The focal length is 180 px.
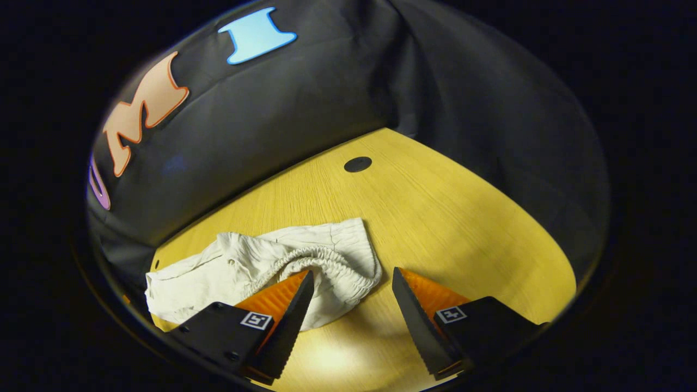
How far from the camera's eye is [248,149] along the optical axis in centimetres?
32.2

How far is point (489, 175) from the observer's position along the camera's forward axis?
0.387 m

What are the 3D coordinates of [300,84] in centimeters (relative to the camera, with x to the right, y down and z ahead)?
(-9.7, -26.3, 26.5)

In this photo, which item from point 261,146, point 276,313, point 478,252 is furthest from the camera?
point 261,146

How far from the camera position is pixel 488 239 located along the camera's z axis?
157 millimetres

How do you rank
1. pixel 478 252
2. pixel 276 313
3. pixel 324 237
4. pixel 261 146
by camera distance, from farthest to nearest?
1. pixel 261 146
2. pixel 324 237
3. pixel 478 252
4. pixel 276 313

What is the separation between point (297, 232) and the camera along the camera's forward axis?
236 millimetres

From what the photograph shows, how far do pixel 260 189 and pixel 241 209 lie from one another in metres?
0.074

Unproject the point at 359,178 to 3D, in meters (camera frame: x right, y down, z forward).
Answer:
(0.019, -0.044, 0.311)

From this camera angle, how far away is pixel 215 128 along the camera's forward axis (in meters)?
0.250

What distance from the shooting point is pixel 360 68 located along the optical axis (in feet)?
0.919

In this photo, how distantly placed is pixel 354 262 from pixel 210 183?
0.396 metres

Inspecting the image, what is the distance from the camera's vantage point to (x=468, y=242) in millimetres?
167

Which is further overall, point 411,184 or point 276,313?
point 411,184

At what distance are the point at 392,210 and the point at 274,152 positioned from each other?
0.294 meters

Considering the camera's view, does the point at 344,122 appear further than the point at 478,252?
Yes

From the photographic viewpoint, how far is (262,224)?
29.1 centimetres

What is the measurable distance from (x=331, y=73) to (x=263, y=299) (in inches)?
16.34

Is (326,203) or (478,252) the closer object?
(478,252)

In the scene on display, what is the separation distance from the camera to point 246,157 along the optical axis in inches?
13.13

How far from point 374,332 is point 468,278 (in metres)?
0.115

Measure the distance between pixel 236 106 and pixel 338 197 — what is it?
0.292 m

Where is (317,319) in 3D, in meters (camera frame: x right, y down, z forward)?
(-0.031, 0.133, 0.133)
